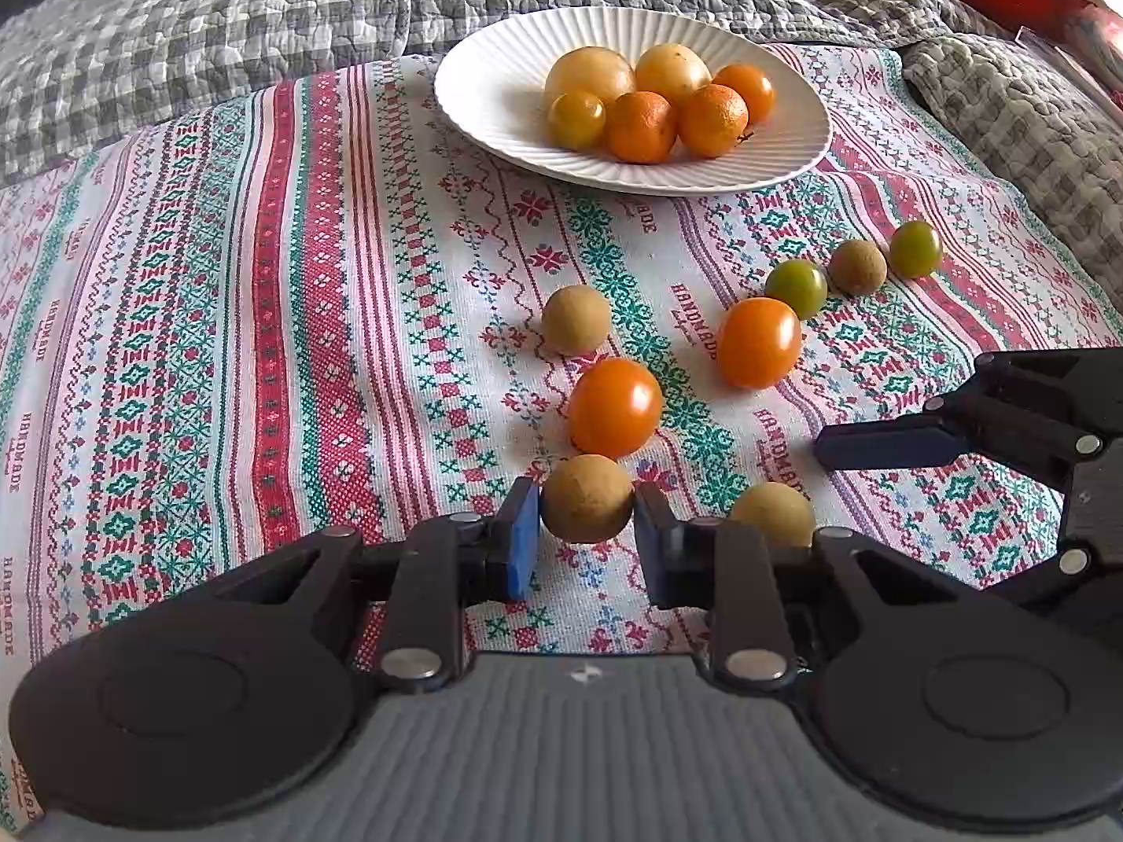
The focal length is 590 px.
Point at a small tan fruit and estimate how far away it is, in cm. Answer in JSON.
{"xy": [587, 498], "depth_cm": 14.3}
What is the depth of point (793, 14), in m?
0.397
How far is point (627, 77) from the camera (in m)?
0.282
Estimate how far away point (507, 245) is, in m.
0.257
